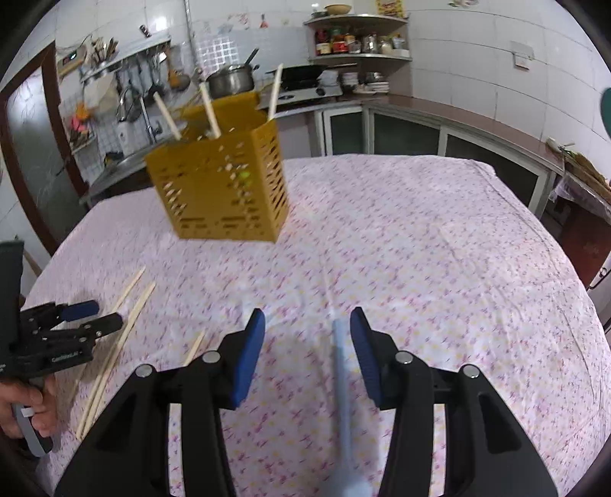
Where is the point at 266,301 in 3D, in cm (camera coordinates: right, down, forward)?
(-3.6, 4.6, 21.0)

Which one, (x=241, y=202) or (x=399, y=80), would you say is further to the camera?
(x=399, y=80)

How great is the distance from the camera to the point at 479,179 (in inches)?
13.34

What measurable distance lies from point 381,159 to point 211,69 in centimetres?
135.7

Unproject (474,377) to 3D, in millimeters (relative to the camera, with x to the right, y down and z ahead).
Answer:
(58, 44, 57)

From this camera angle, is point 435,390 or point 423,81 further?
point 423,81

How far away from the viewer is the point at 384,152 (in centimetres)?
124.8

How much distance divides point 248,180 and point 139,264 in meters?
0.197

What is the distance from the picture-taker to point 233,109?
0.787 ft

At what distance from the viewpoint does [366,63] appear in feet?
4.524

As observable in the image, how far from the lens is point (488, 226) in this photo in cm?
24.5

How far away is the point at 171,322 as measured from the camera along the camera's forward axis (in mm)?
198

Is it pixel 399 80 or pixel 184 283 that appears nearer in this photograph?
pixel 184 283

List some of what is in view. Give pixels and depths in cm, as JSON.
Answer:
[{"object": "pale blue spoon", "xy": [341, 382], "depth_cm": 14.9}]

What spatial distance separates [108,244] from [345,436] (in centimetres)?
45.2

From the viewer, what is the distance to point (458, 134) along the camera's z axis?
746mm

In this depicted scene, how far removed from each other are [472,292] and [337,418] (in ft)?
0.542

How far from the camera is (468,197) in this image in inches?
11.73
